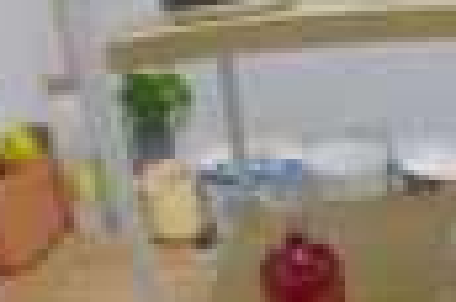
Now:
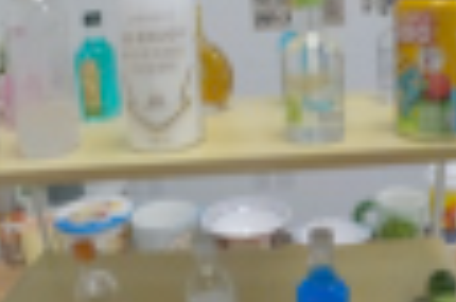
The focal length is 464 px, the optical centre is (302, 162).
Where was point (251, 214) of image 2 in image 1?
[447, 154]
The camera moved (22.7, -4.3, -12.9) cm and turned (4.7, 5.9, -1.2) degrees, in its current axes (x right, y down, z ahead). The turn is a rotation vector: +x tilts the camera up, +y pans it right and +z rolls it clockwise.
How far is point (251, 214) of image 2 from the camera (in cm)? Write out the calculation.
In image 1: (447, 154)
Lens distortion: too large to triangulate
Depth ≈ 79.0 cm
